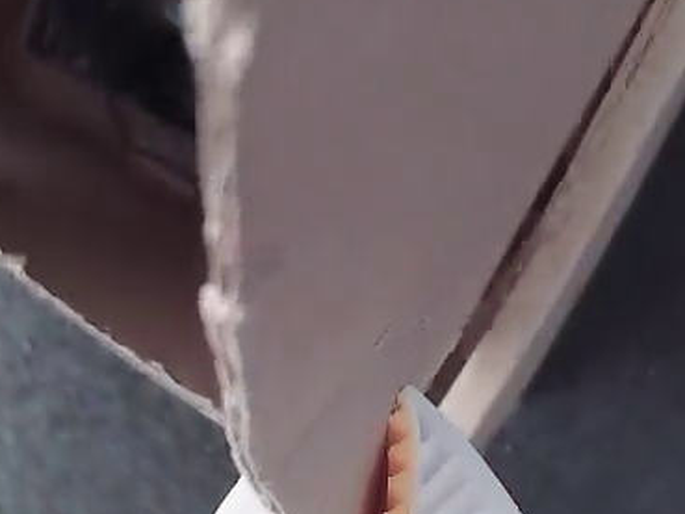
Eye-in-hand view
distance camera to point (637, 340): 21.7 cm
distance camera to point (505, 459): 22.9 cm
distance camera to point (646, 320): 21.5 cm
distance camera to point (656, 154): 21.2 cm
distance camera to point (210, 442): 25.5 cm
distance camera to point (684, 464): 21.5 cm
